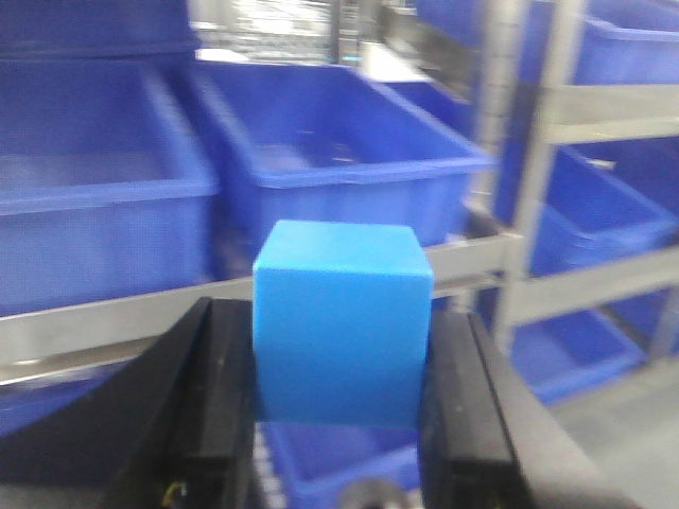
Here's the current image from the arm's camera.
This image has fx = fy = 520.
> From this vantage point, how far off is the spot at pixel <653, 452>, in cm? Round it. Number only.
145
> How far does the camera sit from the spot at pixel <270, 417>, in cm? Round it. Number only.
11
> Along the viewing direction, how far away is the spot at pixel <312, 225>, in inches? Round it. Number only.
5
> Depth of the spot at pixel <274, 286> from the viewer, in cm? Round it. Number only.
10
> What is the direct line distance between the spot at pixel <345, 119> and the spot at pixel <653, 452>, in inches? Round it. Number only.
50
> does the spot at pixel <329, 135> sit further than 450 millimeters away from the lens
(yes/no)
Yes.
